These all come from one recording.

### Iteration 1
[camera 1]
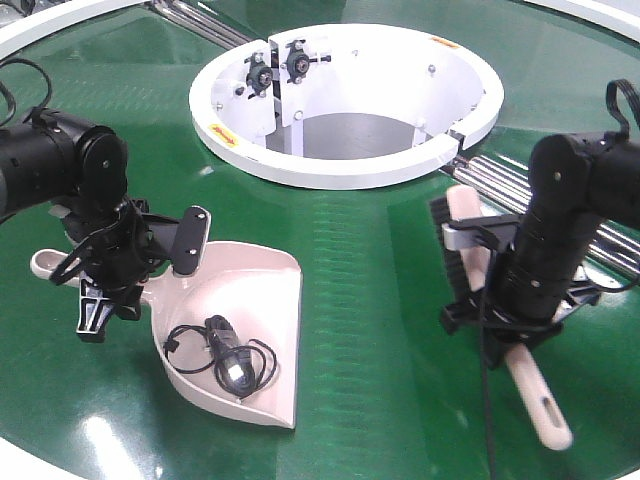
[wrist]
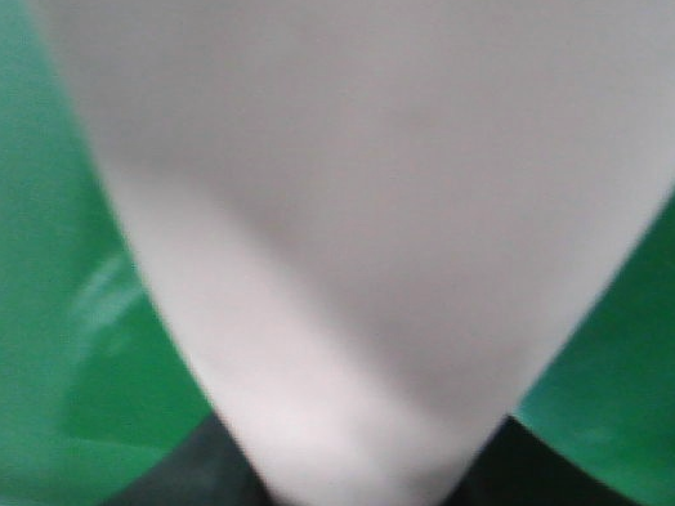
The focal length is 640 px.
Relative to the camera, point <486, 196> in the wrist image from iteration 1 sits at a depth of 6.4 cm.

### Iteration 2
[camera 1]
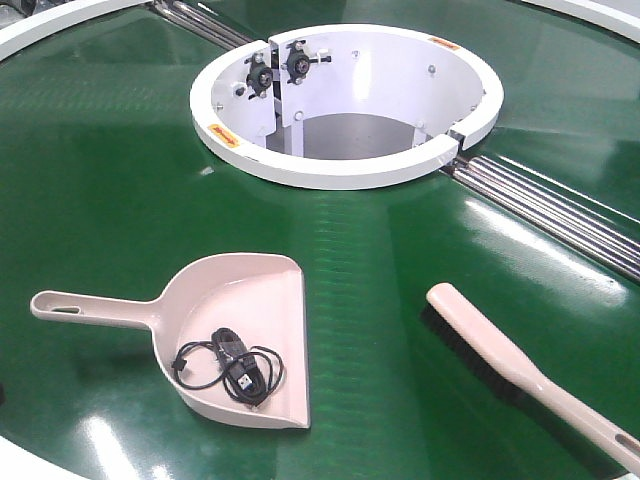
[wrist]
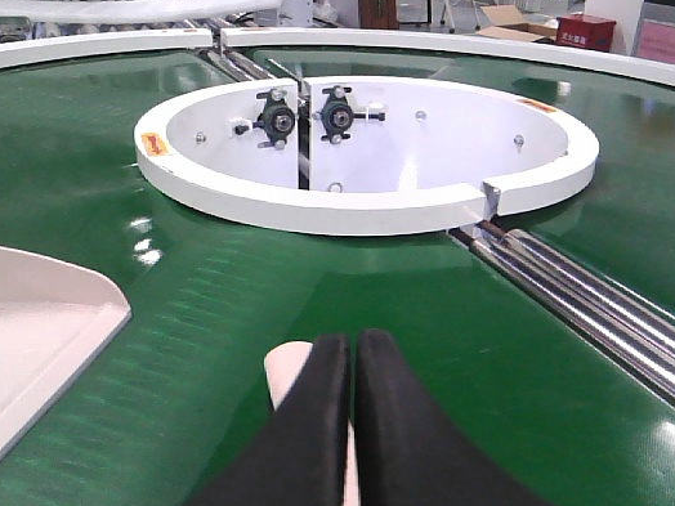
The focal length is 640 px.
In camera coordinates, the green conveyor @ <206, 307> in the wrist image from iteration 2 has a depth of 55.2 cm.
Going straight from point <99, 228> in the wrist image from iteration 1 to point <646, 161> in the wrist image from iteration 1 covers 15.2 cm.
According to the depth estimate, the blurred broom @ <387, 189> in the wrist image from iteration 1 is 6.2 cm from the camera.
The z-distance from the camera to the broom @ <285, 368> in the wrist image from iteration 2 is 39.6 cm.
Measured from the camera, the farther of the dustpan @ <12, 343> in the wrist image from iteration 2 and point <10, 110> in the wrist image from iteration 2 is point <10, 110> in the wrist image from iteration 2.
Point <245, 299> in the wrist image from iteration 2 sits 56.3 cm from the camera.
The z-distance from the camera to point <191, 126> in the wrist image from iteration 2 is 96.0 cm.
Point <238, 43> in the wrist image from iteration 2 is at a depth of 155.6 cm.
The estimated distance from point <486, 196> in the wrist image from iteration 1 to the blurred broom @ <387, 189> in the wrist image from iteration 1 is 1.1 cm.
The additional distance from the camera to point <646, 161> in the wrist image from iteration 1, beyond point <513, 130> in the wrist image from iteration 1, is 3.7 cm.
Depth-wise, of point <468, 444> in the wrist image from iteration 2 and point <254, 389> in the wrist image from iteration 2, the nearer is point <468, 444> in the wrist image from iteration 2.
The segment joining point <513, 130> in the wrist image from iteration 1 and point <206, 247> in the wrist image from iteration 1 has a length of 3.7 cm.
